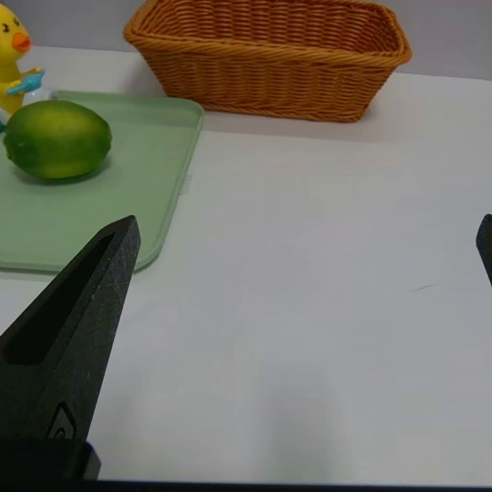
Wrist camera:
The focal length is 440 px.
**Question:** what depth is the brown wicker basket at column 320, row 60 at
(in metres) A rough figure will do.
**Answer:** 0.42 m

